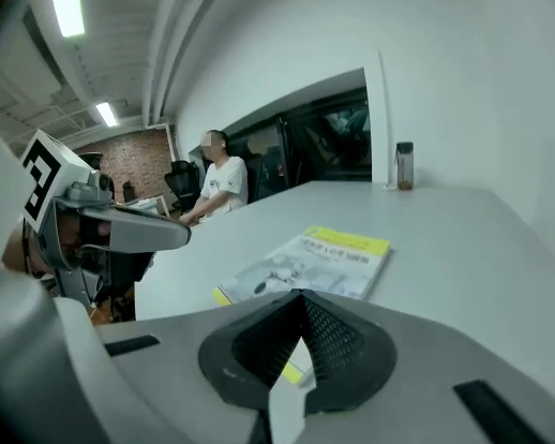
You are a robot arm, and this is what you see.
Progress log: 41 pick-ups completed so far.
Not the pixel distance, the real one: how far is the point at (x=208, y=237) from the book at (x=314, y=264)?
About 34.7 centimeters, straight-line.

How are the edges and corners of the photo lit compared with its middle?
Darker, especially the left corners

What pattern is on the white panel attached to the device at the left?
Black and white square marker

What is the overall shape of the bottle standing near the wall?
Cylindrical

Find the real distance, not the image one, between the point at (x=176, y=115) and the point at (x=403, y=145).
About 427.3 centimeters.

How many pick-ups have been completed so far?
So far, 41 pick-ups have been completed.

